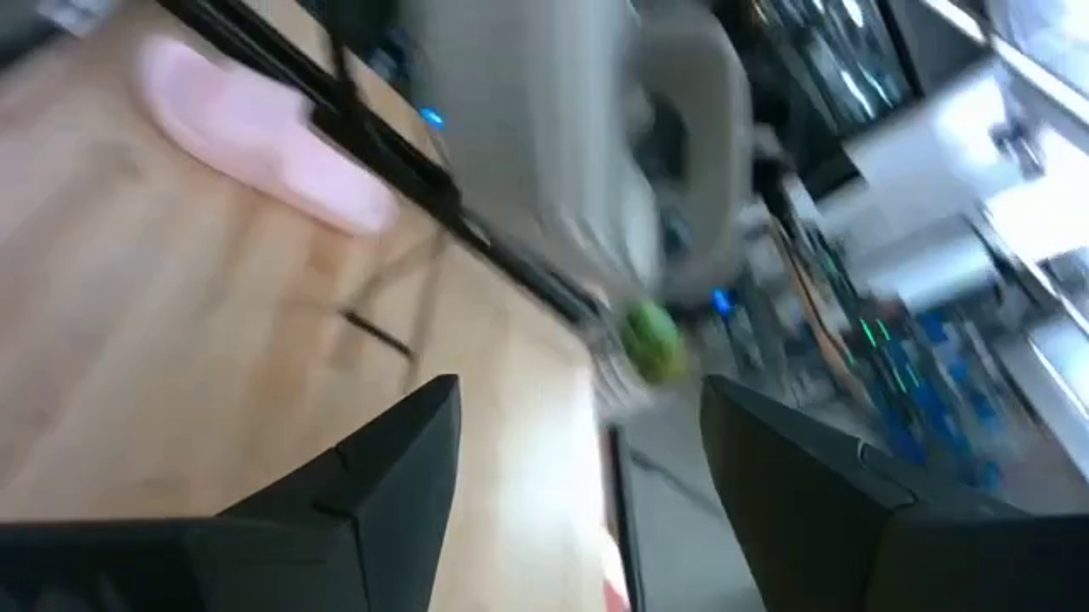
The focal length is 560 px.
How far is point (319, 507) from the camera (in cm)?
5.8
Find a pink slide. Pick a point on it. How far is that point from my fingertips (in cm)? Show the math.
Where the fingertips would meet: pixel (595, 395), depth ≈ 10.9 cm
Pink slide: pixel (232, 116), depth ≈ 47.8 cm
Forward = object depth - fingertip depth = 47.8 - 10.9 = 36.9 cm
Right of the fingertips ≈ -27.9 cm
Down from the fingertips ≈ -17.9 cm
Distance = sqrt(forward^2 + right^2 + down^2) = sqrt(36.9^2 + (-27.9)^2 + (-17.9)^2) = 49.6 cm
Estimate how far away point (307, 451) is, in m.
0.434
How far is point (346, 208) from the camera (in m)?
0.566
